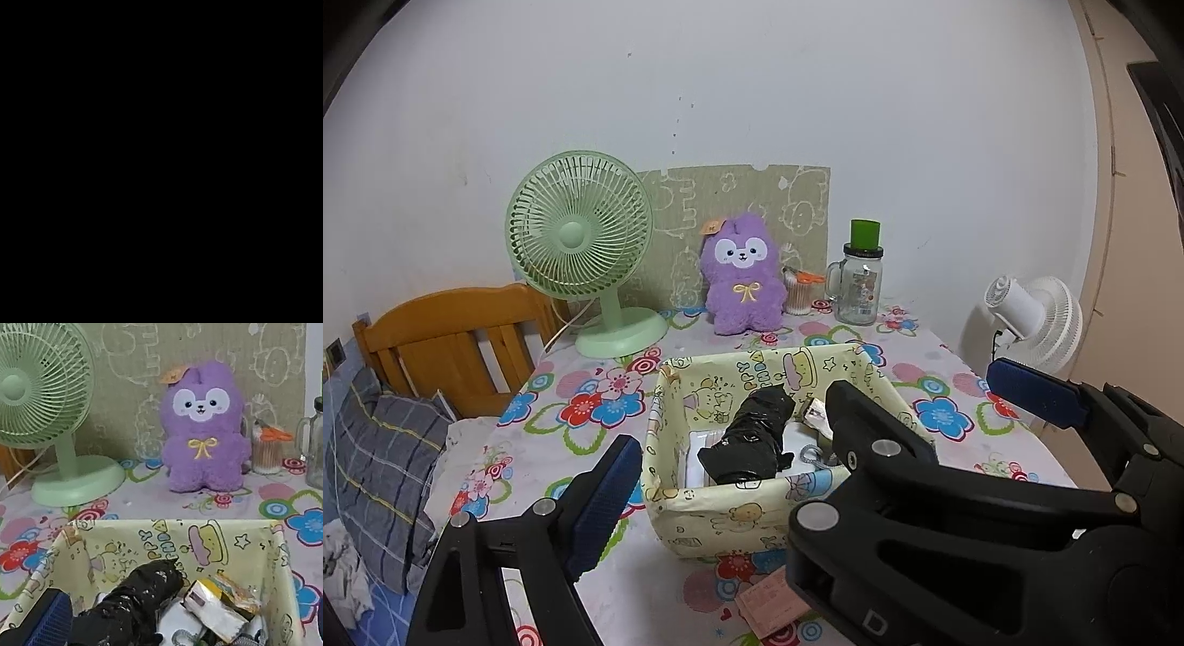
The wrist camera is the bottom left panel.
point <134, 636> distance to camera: 22.6 cm
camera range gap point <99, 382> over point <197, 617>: 41.0 cm
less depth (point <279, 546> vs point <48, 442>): Point <279, 546>
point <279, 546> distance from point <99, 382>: 50.9 cm
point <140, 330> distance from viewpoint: 59.5 cm
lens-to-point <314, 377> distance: 57.4 cm
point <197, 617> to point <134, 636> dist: 4.8 cm
